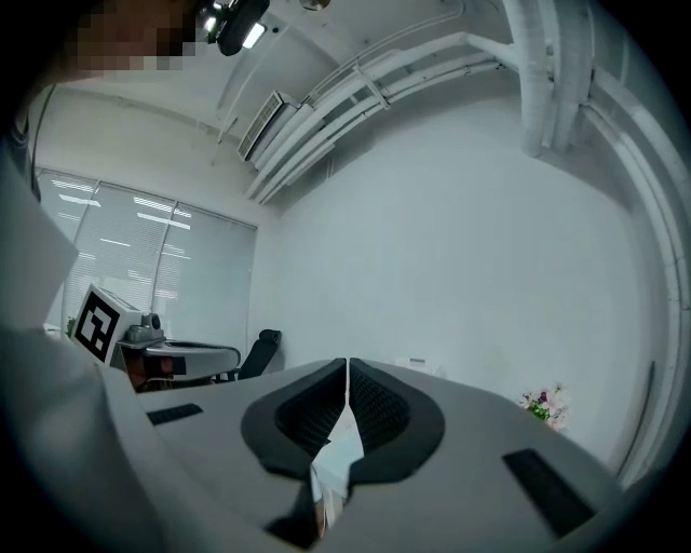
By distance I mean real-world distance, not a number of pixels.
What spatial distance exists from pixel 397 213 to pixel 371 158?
0.67 meters

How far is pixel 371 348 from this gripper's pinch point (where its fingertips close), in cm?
96.8

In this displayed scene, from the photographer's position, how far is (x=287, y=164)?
1467 mm

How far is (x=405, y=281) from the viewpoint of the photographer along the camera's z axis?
0.91 metres

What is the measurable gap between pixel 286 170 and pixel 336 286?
1391 mm

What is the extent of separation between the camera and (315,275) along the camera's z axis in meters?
1.44

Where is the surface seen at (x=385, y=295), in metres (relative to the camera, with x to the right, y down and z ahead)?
(0.236, 0.117, 0.976)

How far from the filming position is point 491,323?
0.59 metres

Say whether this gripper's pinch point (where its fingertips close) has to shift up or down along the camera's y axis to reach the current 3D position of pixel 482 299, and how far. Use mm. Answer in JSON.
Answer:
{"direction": "down", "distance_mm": 58}

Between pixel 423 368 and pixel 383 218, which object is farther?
pixel 383 218

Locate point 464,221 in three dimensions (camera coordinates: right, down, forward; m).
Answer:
(0.625, -0.290, 0.734)

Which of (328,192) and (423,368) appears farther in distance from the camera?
(328,192)

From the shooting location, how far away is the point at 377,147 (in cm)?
121.7

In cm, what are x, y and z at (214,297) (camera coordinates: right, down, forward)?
(-144.4, 23.1, 147.4)

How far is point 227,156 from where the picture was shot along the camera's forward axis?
161.0 cm

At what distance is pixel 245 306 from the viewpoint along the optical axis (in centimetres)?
174.0

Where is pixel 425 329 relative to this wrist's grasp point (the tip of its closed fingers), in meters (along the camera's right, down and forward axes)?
(0.421, 0.230, 0.682)

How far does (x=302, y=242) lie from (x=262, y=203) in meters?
1.01

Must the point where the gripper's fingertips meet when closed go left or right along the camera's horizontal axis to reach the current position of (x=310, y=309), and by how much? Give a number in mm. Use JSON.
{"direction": "left", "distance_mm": 320}

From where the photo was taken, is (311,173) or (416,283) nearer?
(416,283)

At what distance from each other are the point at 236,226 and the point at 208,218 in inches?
13.76

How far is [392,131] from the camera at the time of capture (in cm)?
113.6

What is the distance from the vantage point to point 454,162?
2.594ft

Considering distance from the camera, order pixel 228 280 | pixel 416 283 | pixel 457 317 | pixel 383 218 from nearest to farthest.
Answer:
pixel 457 317
pixel 416 283
pixel 383 218
pixel 228 280

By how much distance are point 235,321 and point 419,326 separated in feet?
6.12

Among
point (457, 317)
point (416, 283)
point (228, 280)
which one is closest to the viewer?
point (457, 317)

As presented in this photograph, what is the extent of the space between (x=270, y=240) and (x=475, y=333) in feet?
7.61
